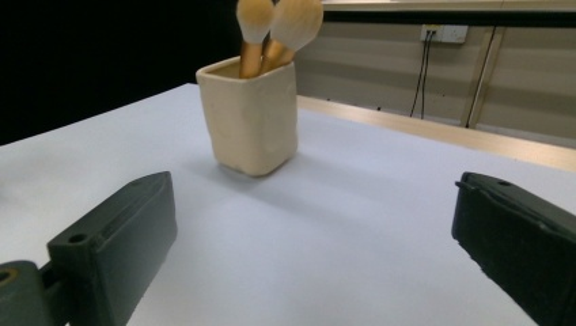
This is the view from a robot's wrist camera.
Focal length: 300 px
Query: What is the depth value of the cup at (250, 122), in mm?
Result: approx. 280 millimetres
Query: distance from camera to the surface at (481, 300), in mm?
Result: approx. 188 millimetres
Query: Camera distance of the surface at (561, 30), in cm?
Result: approx. 103.0 centimetres
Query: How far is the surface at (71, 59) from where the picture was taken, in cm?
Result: approx. 95.7 centimetres
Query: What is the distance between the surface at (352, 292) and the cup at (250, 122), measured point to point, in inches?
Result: approx. 6.7 inches
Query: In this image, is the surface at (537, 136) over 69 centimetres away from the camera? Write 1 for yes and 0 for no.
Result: 1
